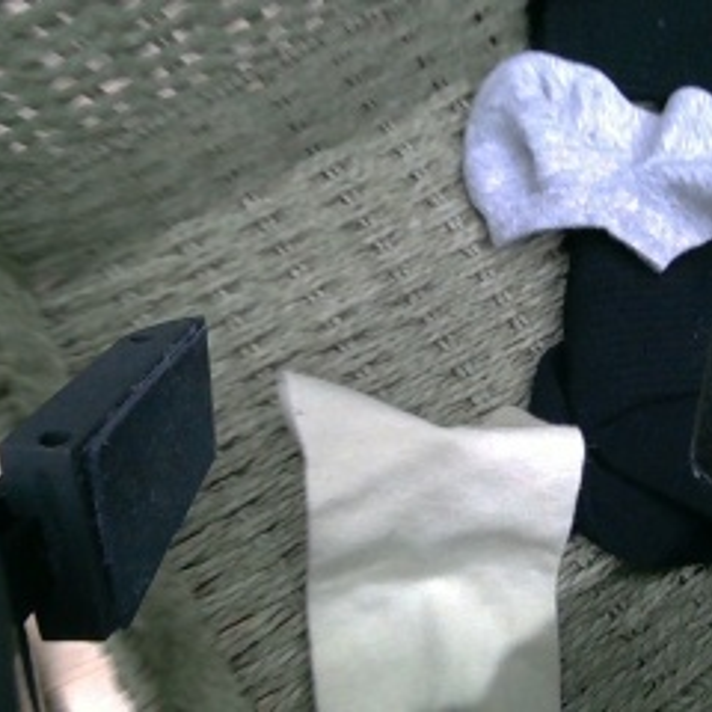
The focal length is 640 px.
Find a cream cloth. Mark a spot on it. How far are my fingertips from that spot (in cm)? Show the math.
Where the fingertips would meet: pixel (470, 393), depth ≈ 11.2 cm
Cream cloth: pixel (437, 565), depth ≈ 19.1 cm
Ahead = object depth - fingertip depth = 19.1 - 11.2 = 7.9 cm
Right of the fingertips ≈ -0.2 cm
Down from the fingertips ≈ 5.6 cm
Total distance = √(ahead² + right² + down²) = √(7.9² + (-0.2)² + 5.6²) = 9.7 cm
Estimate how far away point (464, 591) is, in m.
0.196
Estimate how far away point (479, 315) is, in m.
0.218
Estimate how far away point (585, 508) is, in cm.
20.0
